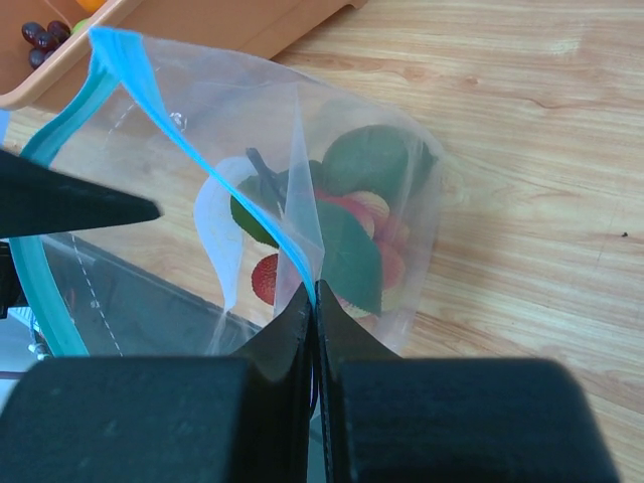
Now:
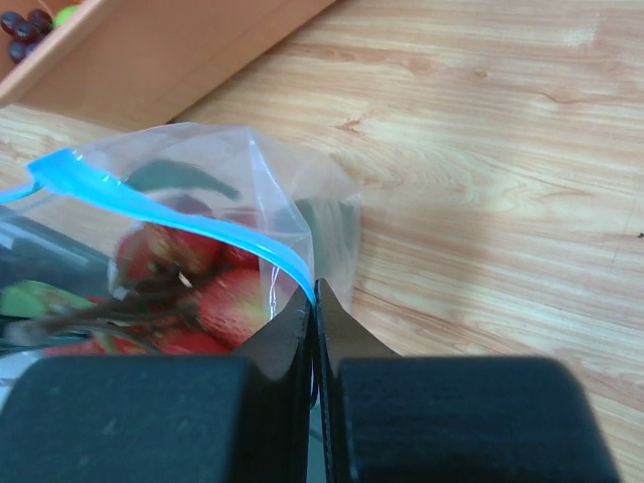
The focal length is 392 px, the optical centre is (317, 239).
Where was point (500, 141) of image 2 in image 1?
[490, 144]
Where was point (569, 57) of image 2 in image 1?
[555, 65]
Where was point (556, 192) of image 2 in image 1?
[544, 193]
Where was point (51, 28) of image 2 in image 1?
[68, 38]
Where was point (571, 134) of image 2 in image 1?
[557, 137]
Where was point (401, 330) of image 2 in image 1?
[394, 327]
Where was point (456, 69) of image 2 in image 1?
[448, 77]
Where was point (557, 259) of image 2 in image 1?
[545, 257]
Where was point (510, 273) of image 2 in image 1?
[499, 271]
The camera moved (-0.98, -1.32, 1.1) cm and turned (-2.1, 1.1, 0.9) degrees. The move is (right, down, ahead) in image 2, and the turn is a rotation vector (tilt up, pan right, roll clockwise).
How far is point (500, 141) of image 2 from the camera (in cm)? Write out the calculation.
In image 1: (490, 144)
Lens distortion: small
With the camera's turn undone = (490, 144) rotated by (2.1, -1.1, -0.9) degrees = (481, 127)
Shift in x = 481 - 500 = -19 px
Pixels from centre = 481 - 317 = 164 px
Depth = (focal length * move right - pixels from centre * move ahead) / shift = (392 * (-0.98) - 164 * 1.1) / (-19) = (-384.16 - 180.4) / (-19) = -564.56 / (-19) = 29.7 cm
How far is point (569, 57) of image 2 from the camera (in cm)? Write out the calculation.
In image 1: (555, 65)
Lens distortion: small
With the camera's turn undone = (555, 65) rotated by (2.1, -1.1, -0.9) degrees = (546, 46)
Shift in x = 546 - 569 = -23 px
Pixels from centre = 546 - 317 = 229 px
Depth = (focal length * move right - pixels from centre * move ahead) / shift = (392 * (-0.98) - 229 * 1.1) / (-23) = (-384.16 - 251.9) / (-23) = -636.06 / (-23) = 27.7 cm
